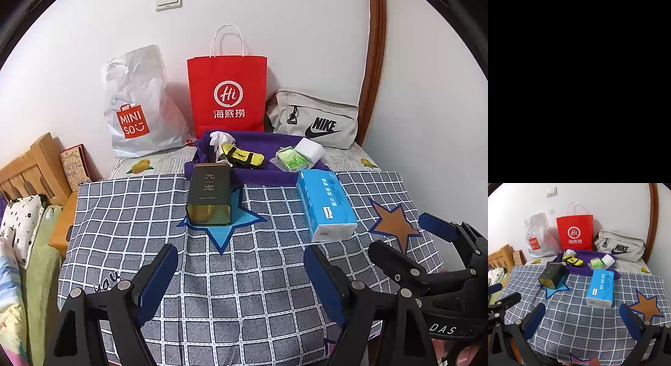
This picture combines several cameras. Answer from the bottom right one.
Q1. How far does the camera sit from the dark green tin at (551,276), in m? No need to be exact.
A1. 0.35 metres

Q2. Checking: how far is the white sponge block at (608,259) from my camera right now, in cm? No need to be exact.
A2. 42 centimetres

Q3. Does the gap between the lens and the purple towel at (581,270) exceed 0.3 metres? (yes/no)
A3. Yes

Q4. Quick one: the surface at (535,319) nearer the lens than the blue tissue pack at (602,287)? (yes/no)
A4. Yes

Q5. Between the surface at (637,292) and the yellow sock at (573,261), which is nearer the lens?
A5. The surface at (637,292)

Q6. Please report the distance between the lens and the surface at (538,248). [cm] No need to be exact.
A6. 54 centimetres

